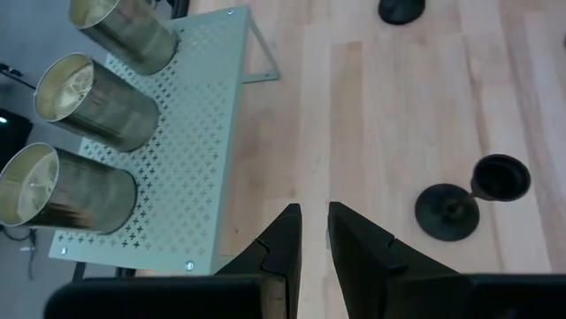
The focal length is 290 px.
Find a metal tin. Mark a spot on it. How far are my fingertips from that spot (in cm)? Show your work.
Where the fingertips would meet: at (311, 212), depth ~ 11.0 cm
Metal tin: at (83, 200), depth ~ 25.9 cm
Ahead = object depth - fingertip depth = 25.9 - 11.0 = 14.9 cm
Right of the fingertips ~ -19.5 cm
Down from the fingertips ~ 1.6 cm
Straight-line distance = sqrt(ahead**2 + right**2 + down**2) = sqrt(14.9**2 + (-19.5)**2 + 1.6**2) = 24.6 cm
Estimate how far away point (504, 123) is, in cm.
35.7
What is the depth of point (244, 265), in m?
0.062
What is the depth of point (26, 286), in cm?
153.4
